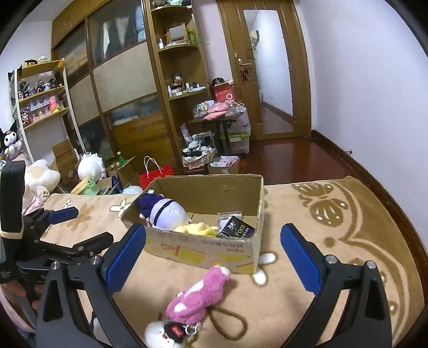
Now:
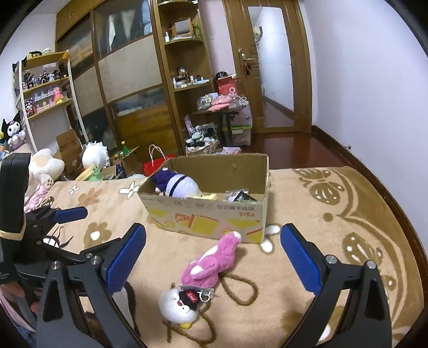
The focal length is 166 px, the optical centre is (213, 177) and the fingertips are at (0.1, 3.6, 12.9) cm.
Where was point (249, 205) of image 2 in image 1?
[237, 243]
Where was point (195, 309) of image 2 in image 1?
[181, 342]
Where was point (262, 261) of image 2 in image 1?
[254, 294]
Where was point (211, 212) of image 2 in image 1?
[196, 245]
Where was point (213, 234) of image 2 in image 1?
[202, 263]
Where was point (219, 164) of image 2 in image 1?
[209, 185]
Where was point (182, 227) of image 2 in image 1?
[169, 254]
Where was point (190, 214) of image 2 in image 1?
[176, 245]
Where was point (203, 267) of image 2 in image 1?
[187, 305]
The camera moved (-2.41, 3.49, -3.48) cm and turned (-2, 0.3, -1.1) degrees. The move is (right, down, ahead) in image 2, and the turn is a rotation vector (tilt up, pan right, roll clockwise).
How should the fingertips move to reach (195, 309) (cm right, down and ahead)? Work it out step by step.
In image 1: (181, 342)
Lens distortion: too large to triangulate
Depth by eye ~ 18.2 cm
Right of the camera ~ -2.6 cm
Down from the camera ~ 19.1 cm
From the fingertips = (right, down, depth) - fingertips = (-2.6, 19.1, 18.2) - (0.1, 3.6, 12.9) = (-2.7, 15.5, 5.3) cm
Between the fingers? no
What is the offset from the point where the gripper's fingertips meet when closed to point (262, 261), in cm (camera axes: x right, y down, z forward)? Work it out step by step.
In image 1: (254, 294)
Lens distortion: too large to triangulate
Depth by eye ~ 24.9 cm
Right of the camera ~ 8.4 cm
Down from the camera ~ 14.3 cm
From the fingertips = (right, down, depth) - fingertips = (8.4, 14.3, 24.9) - (0.1, 3.6, 12.9) = (8.3, 10.7, 12.0) cm
Between the fingers? no
